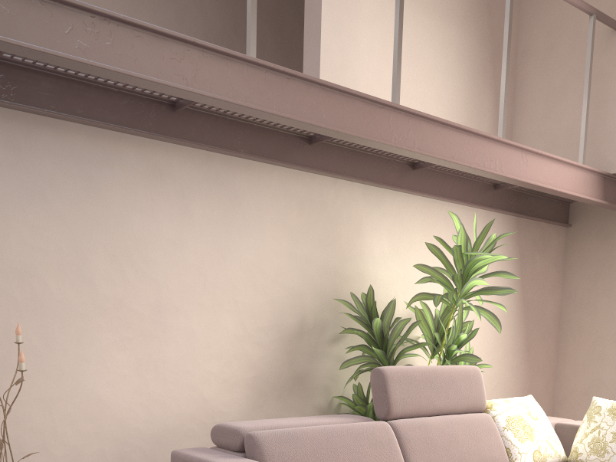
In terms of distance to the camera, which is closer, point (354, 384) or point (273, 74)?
point (273, 74)

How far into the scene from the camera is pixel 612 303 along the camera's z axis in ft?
18.2

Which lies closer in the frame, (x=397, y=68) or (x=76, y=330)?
(x=76, y=330)

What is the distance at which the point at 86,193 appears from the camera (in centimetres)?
343

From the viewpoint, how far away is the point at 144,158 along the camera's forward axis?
365cm

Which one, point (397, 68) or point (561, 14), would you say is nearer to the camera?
point (397, 68)

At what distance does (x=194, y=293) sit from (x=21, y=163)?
101cm

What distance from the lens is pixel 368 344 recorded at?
4.04m

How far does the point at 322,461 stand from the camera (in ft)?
9.19

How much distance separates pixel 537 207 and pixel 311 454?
359cm

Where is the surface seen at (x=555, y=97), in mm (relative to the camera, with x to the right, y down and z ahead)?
(1794, -922, 5481)

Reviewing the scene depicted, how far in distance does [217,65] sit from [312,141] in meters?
1.24

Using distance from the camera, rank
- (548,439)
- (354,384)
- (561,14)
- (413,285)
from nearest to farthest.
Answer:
1. (548,439)
2. (354,384)
3. (413,285)
4. (561,14)

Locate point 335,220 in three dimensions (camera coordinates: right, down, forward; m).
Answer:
(0.17, -0.06, 4.40)

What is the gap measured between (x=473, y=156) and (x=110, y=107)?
76.5 inches

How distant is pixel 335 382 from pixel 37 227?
1.97 metres

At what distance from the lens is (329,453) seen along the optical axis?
285 centimetres

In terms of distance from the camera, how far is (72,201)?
3388 mm

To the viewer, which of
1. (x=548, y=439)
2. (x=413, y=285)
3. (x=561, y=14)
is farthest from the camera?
(x=561, y=14)

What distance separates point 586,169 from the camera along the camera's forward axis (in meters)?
4.86

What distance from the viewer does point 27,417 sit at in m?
3.10

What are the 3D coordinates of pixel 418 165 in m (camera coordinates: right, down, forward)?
(0.72, -0.41, 4.80)

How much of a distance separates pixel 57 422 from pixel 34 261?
75 cm
